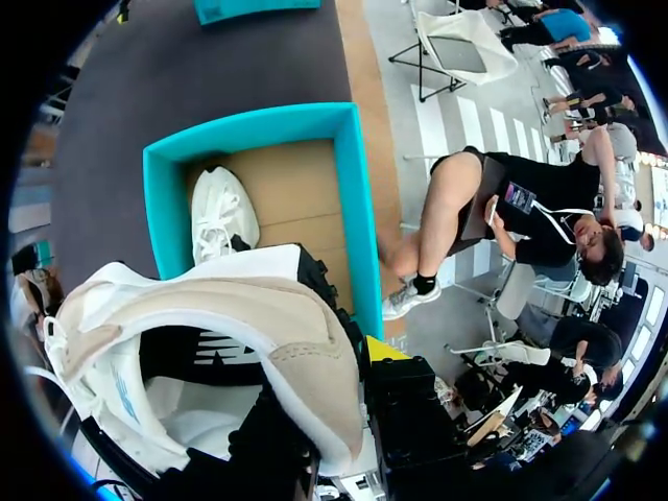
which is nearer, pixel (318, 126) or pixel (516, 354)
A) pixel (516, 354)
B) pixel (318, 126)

B

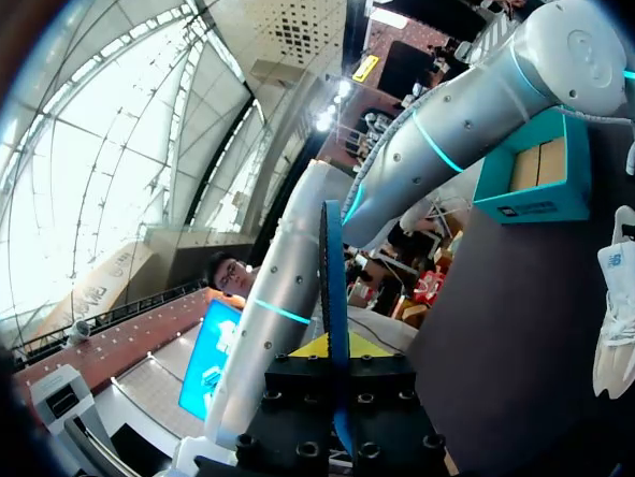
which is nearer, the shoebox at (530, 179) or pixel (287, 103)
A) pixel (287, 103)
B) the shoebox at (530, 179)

B

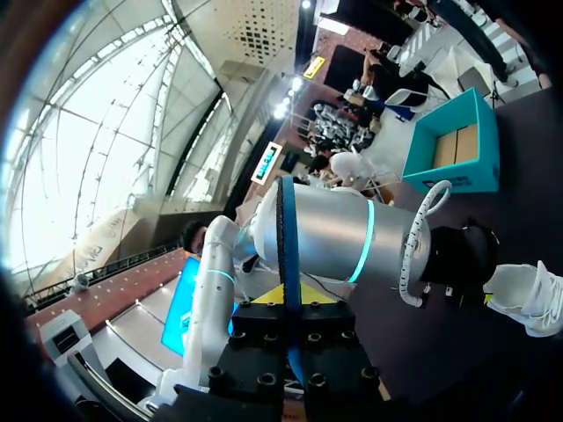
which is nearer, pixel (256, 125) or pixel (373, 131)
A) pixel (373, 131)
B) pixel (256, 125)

A

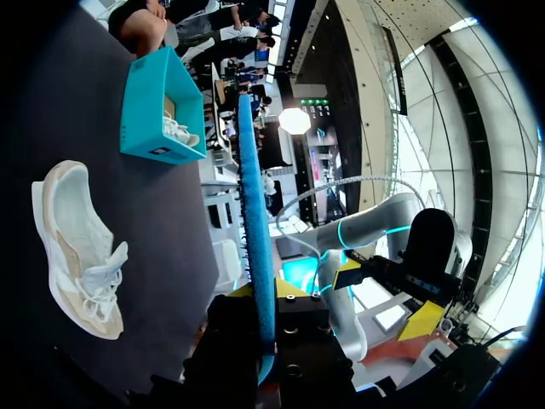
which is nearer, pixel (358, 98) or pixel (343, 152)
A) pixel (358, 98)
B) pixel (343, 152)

A

